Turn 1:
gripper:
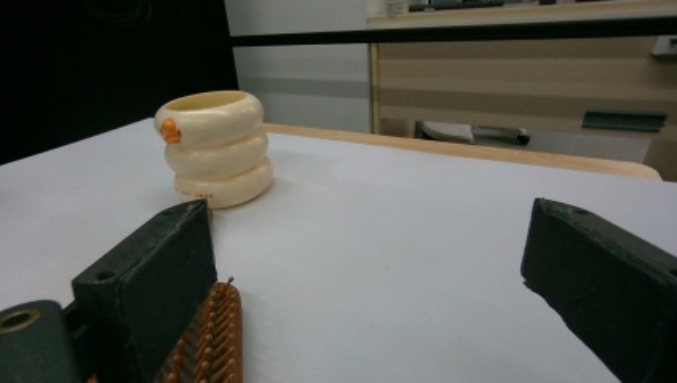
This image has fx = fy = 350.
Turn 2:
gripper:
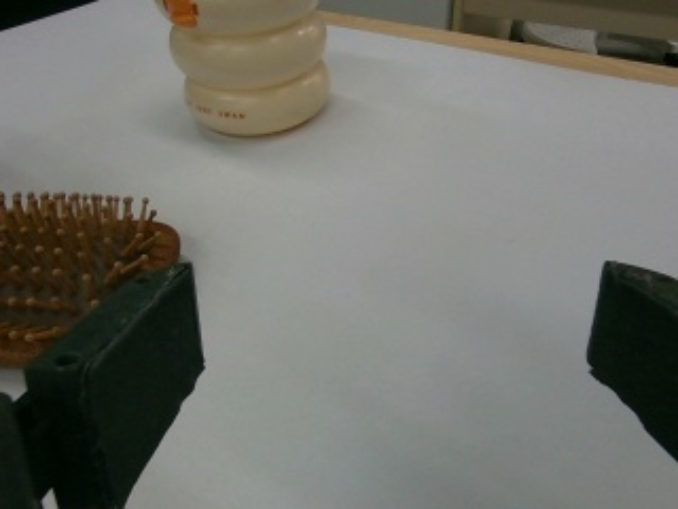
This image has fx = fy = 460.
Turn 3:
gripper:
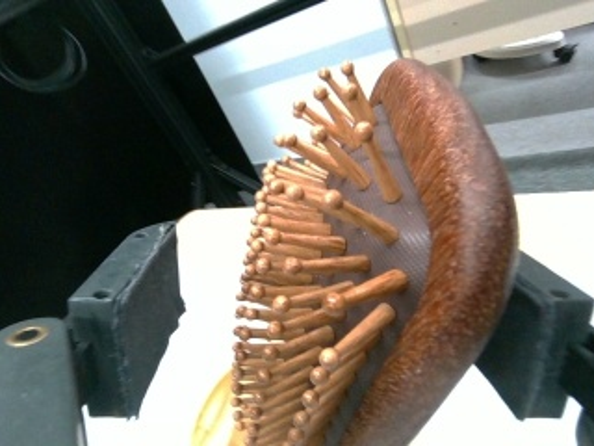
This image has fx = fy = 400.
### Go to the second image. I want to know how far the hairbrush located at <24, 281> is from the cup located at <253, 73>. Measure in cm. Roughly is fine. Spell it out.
sixteen centimetres

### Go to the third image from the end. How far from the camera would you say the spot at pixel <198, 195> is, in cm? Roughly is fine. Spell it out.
thirty-three centimetres

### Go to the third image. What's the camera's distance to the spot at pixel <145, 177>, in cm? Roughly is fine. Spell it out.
one hundred forty-six centimetres

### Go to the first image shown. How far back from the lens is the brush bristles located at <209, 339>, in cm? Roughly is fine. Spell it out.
eighteen centimetres

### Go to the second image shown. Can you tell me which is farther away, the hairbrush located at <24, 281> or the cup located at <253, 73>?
the cup

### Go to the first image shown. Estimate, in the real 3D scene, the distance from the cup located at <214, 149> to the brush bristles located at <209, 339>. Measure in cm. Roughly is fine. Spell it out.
eighteen centimetres

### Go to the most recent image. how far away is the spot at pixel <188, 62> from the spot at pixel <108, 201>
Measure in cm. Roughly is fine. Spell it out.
fifty-four centimetres

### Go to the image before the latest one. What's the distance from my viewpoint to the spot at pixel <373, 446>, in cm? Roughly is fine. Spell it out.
sixteen centimetres

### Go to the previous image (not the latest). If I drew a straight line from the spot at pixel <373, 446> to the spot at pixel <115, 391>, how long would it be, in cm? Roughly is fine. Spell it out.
eleven centimetres

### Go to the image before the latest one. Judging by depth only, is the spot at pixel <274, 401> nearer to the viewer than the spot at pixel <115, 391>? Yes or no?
no

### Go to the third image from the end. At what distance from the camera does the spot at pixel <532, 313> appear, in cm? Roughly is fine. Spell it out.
twenty-one centimetres

